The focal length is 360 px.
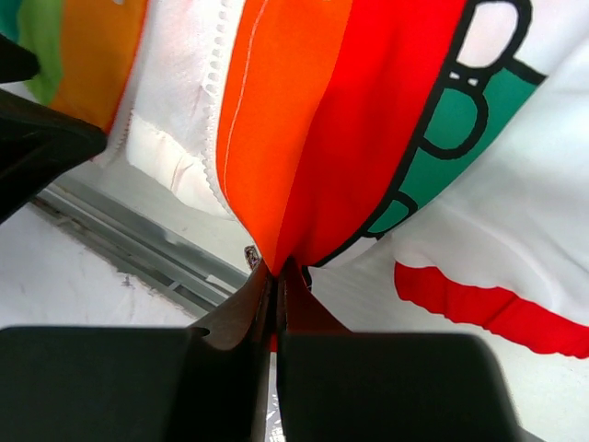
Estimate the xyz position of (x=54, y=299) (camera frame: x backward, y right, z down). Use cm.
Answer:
(-26.5, -17.9, 5.4)

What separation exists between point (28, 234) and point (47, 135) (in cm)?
13.1

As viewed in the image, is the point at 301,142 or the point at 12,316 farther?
the point at 12,316

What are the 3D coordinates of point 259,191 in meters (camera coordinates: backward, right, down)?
(-0.146, -0.014, -0.014)

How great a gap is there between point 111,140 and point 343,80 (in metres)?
0.135

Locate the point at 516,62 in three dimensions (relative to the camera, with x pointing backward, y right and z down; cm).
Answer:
(-11.8, 7.3, -5.4)

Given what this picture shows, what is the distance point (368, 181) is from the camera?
0.140 m

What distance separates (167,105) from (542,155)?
0.519ft

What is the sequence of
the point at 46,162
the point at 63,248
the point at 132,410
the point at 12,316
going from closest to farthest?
the point at 132,410 → the point at 46,162 → the point at 63,248 → the point at 12,316

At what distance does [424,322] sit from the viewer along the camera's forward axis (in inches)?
6.48

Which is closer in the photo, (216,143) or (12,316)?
(216,143)

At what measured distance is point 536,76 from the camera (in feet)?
0.391

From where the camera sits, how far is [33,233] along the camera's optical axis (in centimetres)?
24.9

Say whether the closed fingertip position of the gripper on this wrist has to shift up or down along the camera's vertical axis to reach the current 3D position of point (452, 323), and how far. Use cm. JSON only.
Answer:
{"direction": "down", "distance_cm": 2.8}

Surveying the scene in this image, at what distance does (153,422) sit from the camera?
29 mm

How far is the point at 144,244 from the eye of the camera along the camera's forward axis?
0.719 ft

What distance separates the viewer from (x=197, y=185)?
0.598ft

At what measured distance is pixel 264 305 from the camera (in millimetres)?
94

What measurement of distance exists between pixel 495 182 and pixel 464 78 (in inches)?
1.59

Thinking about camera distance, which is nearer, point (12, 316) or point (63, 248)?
point (63, 248)

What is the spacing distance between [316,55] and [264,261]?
3.11 inches

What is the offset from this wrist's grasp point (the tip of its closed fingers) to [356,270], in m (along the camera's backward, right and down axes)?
(-0.020, 0.035, 0.004)

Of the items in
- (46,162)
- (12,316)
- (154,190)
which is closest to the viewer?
(46,162)

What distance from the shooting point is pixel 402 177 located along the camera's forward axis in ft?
0.451

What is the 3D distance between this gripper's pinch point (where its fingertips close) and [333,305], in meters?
0.046

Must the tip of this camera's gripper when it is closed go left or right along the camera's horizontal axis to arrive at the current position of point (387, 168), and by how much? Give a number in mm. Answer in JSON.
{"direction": "right", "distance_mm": 42}

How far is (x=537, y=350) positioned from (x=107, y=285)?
0.243 meters
